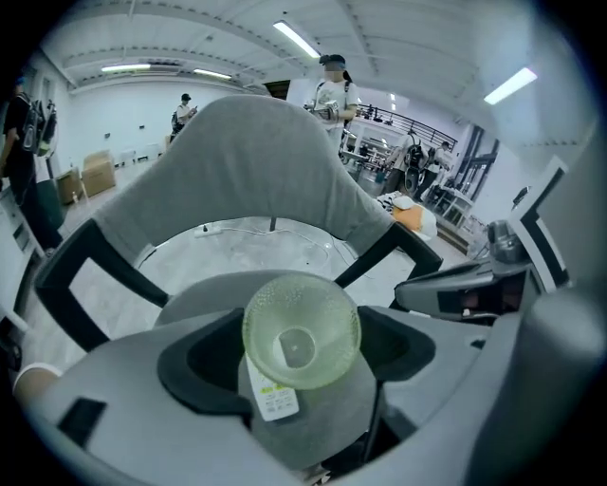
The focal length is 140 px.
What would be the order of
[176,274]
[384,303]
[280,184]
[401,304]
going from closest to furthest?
1. [401,304]
2. [280,184]
3. [176,274]
4. [384,303]

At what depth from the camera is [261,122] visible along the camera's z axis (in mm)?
243

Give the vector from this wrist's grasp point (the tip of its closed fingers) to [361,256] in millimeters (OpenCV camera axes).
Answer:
(130, -15, 204)

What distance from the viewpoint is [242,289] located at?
0.281m

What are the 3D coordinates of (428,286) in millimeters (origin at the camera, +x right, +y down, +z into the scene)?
(116, 42, 103)

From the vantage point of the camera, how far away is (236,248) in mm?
956

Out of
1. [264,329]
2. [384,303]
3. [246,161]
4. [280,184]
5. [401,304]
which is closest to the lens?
[264,329]

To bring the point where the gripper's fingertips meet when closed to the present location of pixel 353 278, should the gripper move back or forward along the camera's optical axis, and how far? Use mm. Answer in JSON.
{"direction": "forward", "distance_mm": 239}

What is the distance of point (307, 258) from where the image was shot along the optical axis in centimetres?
103.3

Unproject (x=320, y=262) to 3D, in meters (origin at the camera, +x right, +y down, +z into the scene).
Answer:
(0.132, 0.162, 1.027)

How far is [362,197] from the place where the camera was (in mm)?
283

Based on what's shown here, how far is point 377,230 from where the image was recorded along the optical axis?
0.877ft

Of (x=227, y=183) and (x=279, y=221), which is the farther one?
(x=279, y=221)

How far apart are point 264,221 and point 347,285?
3.508 ft

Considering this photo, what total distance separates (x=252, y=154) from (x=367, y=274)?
1.095 m

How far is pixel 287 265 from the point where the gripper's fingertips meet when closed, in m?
0.847

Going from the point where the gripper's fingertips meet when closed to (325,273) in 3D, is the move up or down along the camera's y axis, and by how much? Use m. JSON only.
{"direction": "down", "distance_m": 0.177}

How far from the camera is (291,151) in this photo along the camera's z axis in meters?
0.284

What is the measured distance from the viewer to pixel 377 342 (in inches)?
2.80

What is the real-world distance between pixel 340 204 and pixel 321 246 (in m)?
0.876

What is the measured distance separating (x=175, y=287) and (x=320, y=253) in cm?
97.7

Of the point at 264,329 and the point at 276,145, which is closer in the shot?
the point at 264,329

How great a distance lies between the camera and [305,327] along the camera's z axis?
97 mm

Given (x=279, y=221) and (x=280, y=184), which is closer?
(x=280, y=184)

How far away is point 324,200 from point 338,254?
876mm

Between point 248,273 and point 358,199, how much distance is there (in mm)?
299

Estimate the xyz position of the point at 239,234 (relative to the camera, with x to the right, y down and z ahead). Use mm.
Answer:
(-491, -42, 1072)
